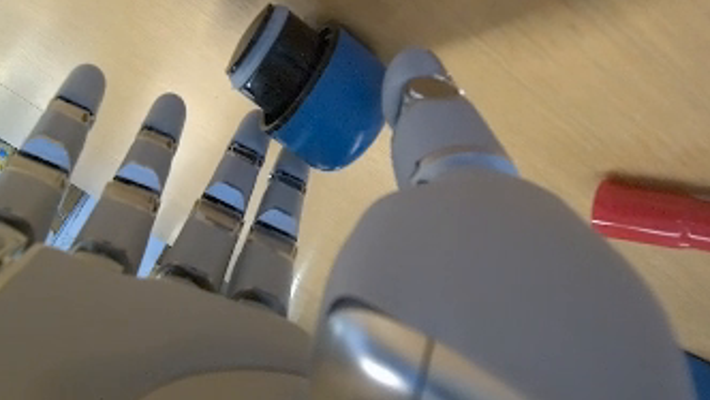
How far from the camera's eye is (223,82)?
23.5 centimetres

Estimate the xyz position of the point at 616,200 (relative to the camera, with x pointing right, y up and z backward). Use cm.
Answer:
(7.8, 0.1, -16.8)

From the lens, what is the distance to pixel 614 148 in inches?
6.36

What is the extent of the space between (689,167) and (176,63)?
21.3cm

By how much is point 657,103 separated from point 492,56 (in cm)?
4.1

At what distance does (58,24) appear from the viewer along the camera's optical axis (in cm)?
26.2

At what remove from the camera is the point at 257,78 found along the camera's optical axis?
140 millimetres

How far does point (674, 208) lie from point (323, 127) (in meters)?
0.103

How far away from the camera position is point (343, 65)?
0.142 meters

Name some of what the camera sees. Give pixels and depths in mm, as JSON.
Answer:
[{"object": "blue bottle cap", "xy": [296, 88], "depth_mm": 142}]

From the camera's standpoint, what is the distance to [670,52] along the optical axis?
12.5 centimetres

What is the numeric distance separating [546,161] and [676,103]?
0.155 ft

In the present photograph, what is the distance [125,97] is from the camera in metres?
0.321

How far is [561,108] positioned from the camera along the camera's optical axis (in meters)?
0.155

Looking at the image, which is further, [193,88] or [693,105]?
[193,88]

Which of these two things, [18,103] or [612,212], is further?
[18,103]

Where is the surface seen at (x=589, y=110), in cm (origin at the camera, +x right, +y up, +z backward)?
(6.4, 2.4, -15.1)

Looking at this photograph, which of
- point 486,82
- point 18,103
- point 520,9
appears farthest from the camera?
point 18,103
